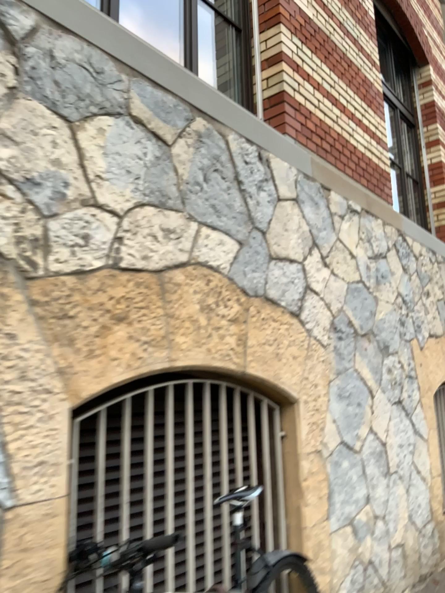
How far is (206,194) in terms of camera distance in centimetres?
225

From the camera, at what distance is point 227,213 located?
2.34 metres

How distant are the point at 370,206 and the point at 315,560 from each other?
2.34 m

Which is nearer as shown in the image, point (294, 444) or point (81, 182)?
point (81, 182)

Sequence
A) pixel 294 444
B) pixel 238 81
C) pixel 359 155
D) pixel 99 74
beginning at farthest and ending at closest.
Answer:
pixel 359 155, pixel 238 81, pixel 294 444, pixel 99 74

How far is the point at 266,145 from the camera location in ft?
8.91

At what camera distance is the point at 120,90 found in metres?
1.93

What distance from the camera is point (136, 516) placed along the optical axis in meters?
2.01

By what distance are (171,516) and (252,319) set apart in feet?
2.99

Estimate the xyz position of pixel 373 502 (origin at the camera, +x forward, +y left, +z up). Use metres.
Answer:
(3.02, -0.92, -1.29)

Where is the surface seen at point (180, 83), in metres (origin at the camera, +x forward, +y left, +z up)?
(2.24, 0.18, 0.93)

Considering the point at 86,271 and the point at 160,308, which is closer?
the point at 86,271

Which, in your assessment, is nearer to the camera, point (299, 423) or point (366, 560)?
point (299, 423)

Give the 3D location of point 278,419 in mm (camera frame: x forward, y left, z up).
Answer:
(2457, -280, -639)

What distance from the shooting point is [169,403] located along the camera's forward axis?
6.45ft

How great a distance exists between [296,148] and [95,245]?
1.64m

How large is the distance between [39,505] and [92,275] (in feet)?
2.39

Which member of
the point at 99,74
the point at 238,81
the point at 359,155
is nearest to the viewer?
the point at 99,74

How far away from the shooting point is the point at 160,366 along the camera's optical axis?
73.8 inches

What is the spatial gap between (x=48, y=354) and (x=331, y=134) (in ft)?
9.22

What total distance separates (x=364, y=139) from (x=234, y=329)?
102 inches

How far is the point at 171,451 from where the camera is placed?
6.59 feet

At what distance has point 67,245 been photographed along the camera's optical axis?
1.64 meters
